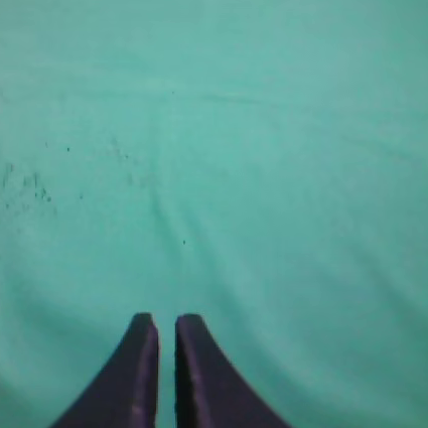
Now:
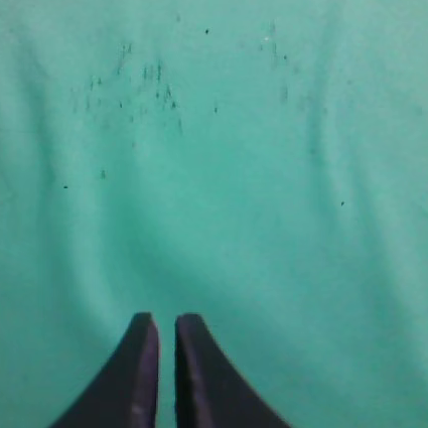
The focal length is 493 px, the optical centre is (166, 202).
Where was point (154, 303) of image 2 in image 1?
[45, 346]
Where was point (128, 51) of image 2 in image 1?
[11, 170]
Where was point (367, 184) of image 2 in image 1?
[198, 226]
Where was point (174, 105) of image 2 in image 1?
[49, 199]
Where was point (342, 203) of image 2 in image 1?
[184, 242]
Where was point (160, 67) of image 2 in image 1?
[36, 176]
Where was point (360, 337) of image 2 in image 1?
[214, 336]
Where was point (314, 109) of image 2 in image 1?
[152, 184]
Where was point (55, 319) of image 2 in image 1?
out of view
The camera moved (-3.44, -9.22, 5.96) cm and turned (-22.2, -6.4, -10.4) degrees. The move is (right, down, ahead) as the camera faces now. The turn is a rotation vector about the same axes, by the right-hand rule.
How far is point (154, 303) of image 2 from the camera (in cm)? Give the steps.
Match in image 1: (45, 346)
Lens distortion: small
With the camera's turn undone = (45, 346) rotated by (22.2, 6.4, 10.4) degrees = (99, 133)
Shift in y = 133 - 303 = -170 px
Pixels from centre = 133 - 202 = -69 px
Depth = (focal length × move down - pixels from centre × move ahead) / shift = (493 × (-9.22) - (-69) × 5.96) / (-170) = (-4545.46 - (-411.24)) / (-170) = -4134.22 / (-170) = 24.3 cm
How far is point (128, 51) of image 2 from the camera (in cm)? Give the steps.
Match in image 1: (11, 170)
Lens distortion: small
With the camera's turn undone = (11, 170) rotated by (22.2, 6.4, 10.4) degrees = (83, -59)
Shift in y = -59 - 51 = -110 px
Pixels from centre = -59 - 202 = -261 px
Depth = (focal length × move down - pixels from centre × move ahead) / shift = (493 × (-9.22) - (-261) × 5.96) / (-110) = (-4545.46 - (-1555.56)) / (-110) = -2989.9 / (-110) = 27.2 cm
